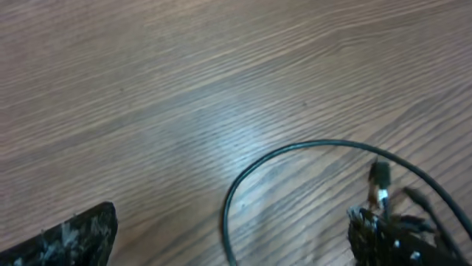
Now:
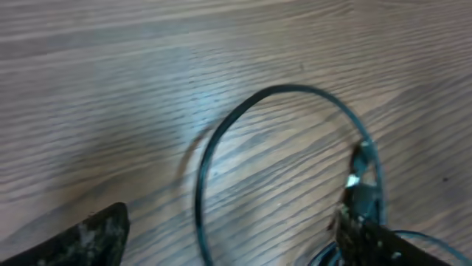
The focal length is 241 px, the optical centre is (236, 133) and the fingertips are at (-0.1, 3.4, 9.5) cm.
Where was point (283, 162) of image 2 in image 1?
[301, 188]
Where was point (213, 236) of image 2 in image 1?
[247, 260]
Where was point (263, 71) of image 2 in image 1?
[272, 114]
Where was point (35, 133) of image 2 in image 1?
[109, 189]
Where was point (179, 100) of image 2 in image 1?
[207, 150]
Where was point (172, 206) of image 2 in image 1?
[212, 235]
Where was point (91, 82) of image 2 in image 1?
[143, 146]
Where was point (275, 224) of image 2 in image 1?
[303, 244]
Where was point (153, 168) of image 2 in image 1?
[194, 206]
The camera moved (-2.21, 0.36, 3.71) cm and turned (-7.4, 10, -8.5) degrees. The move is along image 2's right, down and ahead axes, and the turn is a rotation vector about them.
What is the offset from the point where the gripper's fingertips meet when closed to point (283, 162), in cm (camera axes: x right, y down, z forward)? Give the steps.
Same point in image 1: (301, 188)
Lens distortion: small
With the camera's turn undone = (301, 188) rotated by (7.4, -10, 8.5) degrees = (251, 160)
Disparity in x = 251 - 283 = -32 px
Pixels from centre = 251 - 236 = 15 px
Depth = (focal length * move right - pixels from centre * move ahead) / disparity = (241 * (-2.21) - 15 * 3.71) / (-32) = (-532.61 - 55.65) / (-32) = -588.26 / (-32) = 18.4 cm
Right of the camera = (x - centre x) * depth / focal length = (283 - 236) * 18.4 / 241 = 3.6 cm
Down from the camera = (y - centre y) * depth / focal length = (162 - 133) * 18.4 / 241 = 2.2 cm
Offset = (right, down, depth) - fingertips = (3.6, 2.2, 18.4) - (-0.1, 3.4, 9.5) = (3.7, -1.2, 8.9) cm
Between the fingers? no
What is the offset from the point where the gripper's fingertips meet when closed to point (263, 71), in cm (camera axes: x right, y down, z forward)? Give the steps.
Same point in image 1: (272, 114)
Lens distortion: small
With the camera's turn undone = (272, 114) rotated by (7.4, -10, 8.5) degrees = (235, 85)
Disparity in x = 235 - 263 = -28 px
Pixels from centre = 235 - 236 = -1 px
Depth = (focal length * move right - pixels from centre * move ahead) / disparity = (241 * (-2.21) - (-1) * 3.71) / (-28) = (-532.61 - (-3.71)) / (-28) = -528.9 / (-28) = 18.9 cm
Right of the camera = (x - centre x) * depth / focal length = (263 - 236) * 18.9 / 241 = 2.1 cm
Down from the camera = (y - centre y) * depth / focal length = (71 - 133) * 18.9 / 241 = -4.9 cm
Offset = (right, down, depth) - fingertips = (2.1, -4.9, 18.9) - (-0.1, 3.4, 9.5) = (2.2, -8.3, 9.4) cm
Between the fingers? no
